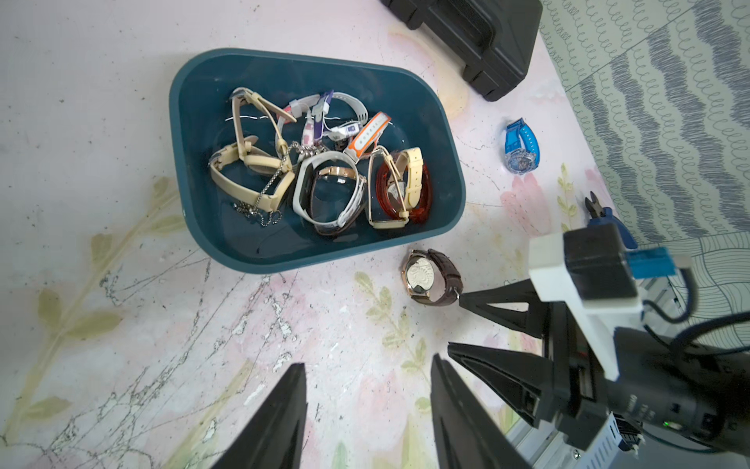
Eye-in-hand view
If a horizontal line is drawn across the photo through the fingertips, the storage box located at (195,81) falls above it.
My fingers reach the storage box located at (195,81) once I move 12.7 centimetres to the left, 9.1 centimetres up and 15.4 centimetres forward.
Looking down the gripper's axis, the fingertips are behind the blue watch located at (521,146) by 35.9 centimetres.
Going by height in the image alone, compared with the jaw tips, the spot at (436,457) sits lower.
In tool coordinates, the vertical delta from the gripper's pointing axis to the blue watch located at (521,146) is 0.9 centimetres up.
